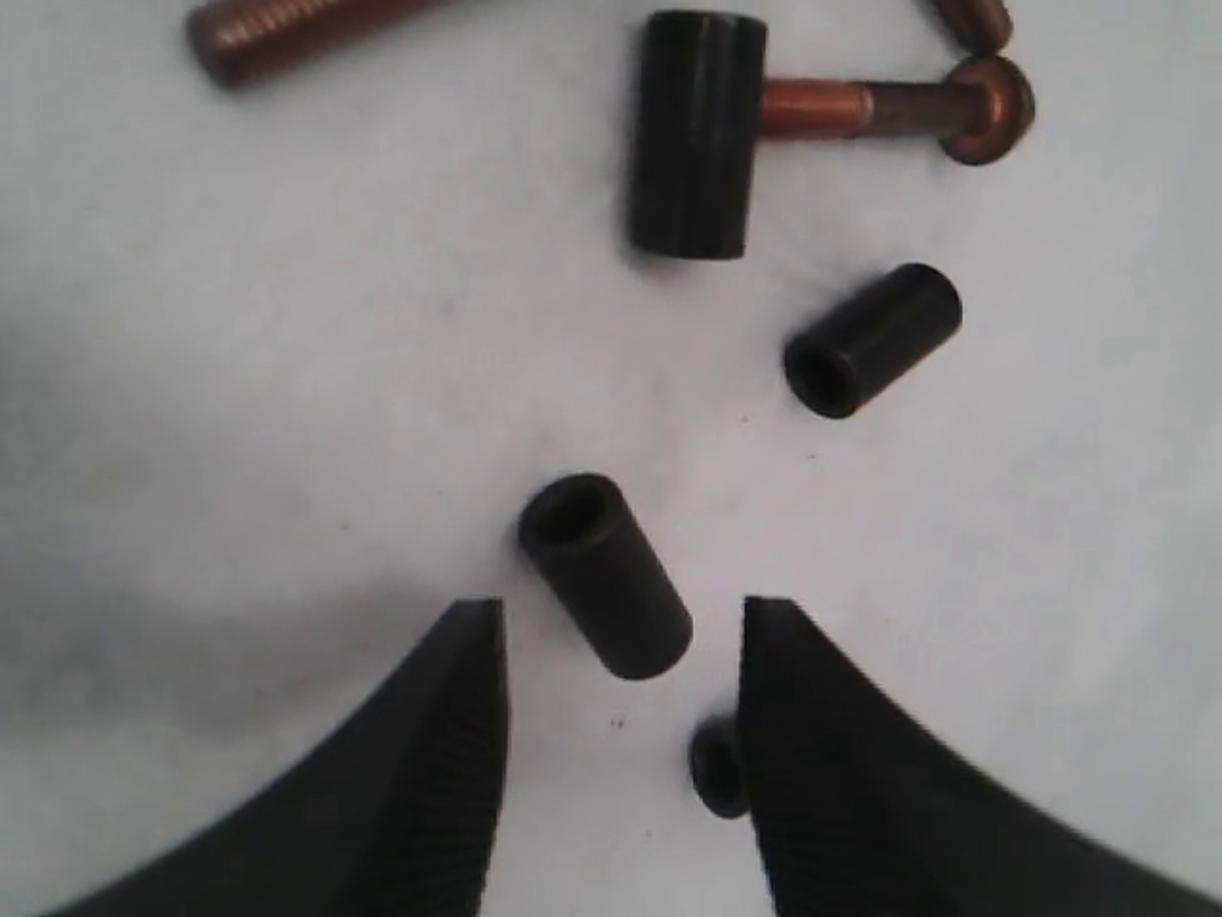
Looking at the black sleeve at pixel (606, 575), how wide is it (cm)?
2
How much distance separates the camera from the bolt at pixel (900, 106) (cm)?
17
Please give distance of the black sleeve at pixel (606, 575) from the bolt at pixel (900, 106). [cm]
10
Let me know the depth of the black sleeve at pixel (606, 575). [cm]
15
